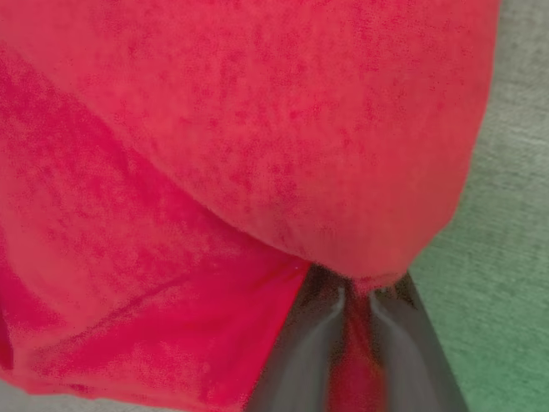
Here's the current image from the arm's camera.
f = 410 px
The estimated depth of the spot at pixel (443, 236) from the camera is 9.4 cm.
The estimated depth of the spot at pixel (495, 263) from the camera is 9.0 cm.
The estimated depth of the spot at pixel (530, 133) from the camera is 8.5 cm.
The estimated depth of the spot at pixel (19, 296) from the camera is 14.9 cm.
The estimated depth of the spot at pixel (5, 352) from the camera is 15.1 cm.
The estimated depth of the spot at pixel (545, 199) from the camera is 8.5 cm.
